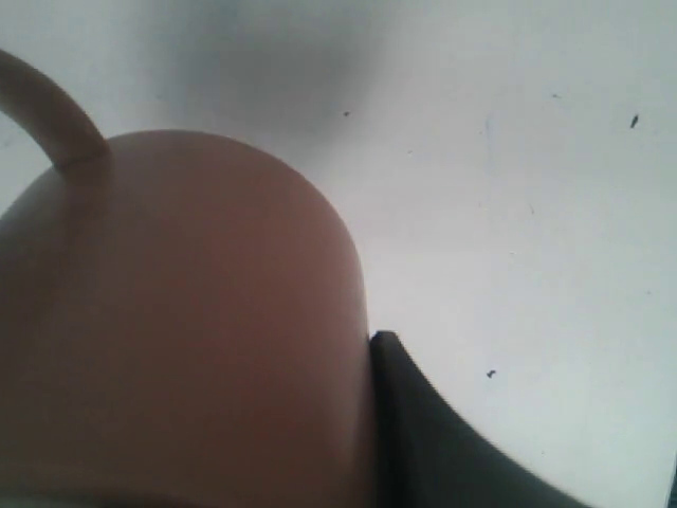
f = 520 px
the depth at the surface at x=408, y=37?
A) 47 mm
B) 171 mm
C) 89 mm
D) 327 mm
B)
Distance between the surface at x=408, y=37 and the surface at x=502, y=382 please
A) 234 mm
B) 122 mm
B)
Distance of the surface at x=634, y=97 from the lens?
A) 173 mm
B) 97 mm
A)
